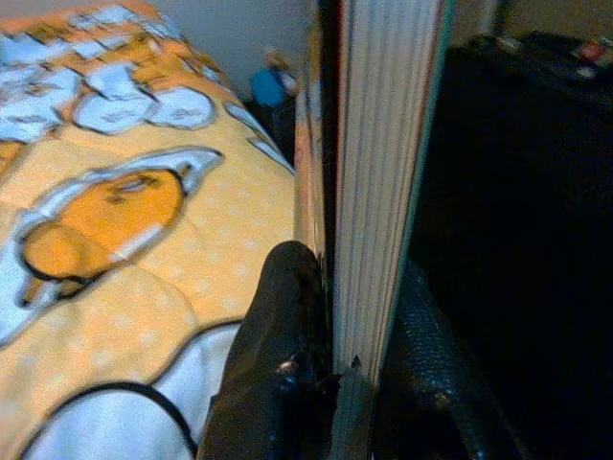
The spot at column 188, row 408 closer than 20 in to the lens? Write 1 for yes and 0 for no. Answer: 1
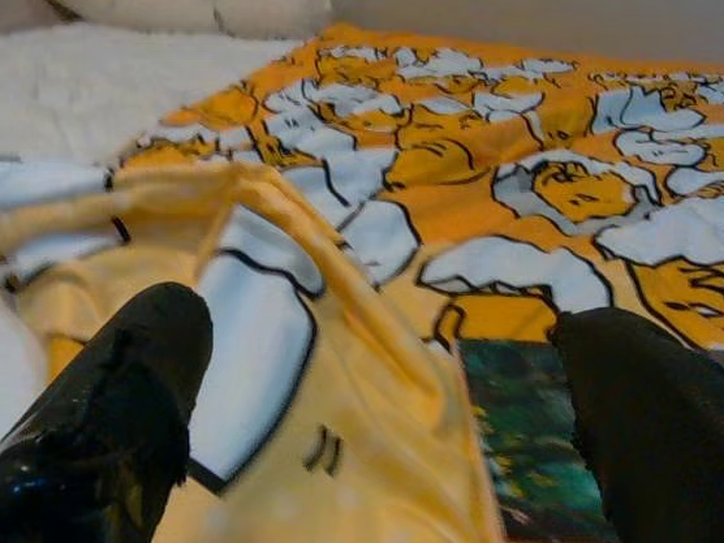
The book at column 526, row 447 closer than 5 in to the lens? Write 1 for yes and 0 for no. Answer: 0
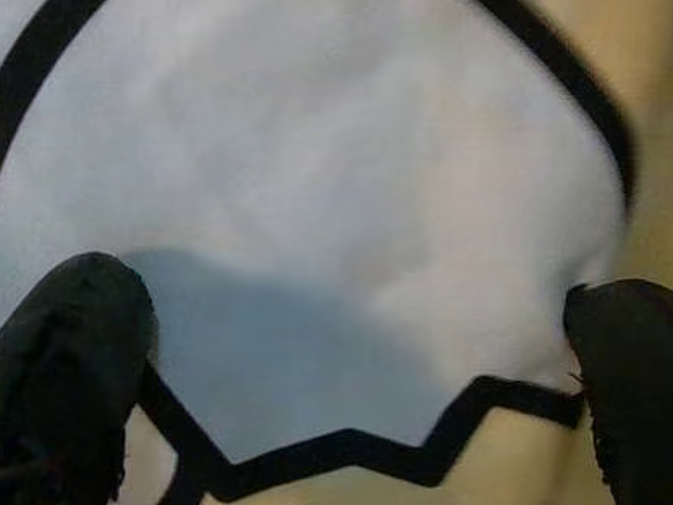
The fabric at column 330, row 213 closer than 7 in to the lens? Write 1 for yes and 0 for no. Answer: 1
